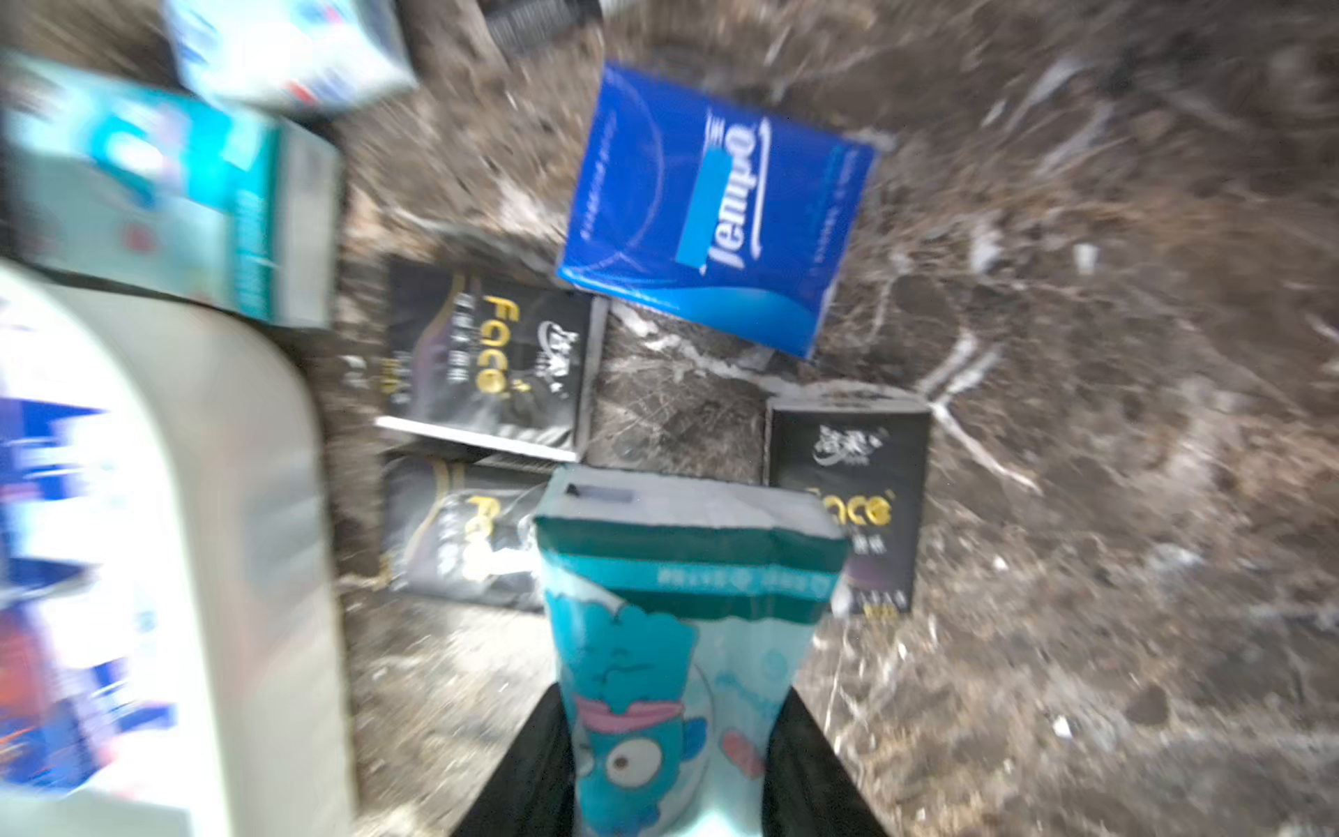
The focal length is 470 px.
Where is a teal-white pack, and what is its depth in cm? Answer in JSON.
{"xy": [169, 196], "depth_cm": 13.1}
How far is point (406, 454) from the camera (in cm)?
15.2
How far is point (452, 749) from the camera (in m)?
0.196
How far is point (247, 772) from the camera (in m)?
0.129
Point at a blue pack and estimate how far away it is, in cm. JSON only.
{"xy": [718, 193], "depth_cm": 12.3}
